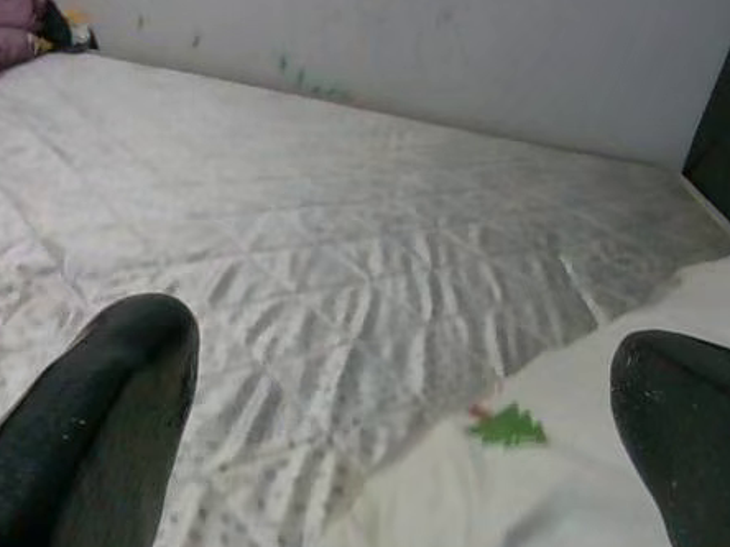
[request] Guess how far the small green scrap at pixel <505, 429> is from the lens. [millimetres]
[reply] I'd estimate 357 mm.
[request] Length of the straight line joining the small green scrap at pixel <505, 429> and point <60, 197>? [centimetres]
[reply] Roughly 63.0 cm in a straight line.
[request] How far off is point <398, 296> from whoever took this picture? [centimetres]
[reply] Somewhere near 71.3 cm.
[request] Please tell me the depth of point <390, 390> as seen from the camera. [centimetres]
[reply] Its depth is about 56.7 cm.
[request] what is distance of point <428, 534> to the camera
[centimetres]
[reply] It's roughly 31.2 cm from the lens.
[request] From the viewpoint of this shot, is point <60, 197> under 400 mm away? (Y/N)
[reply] N
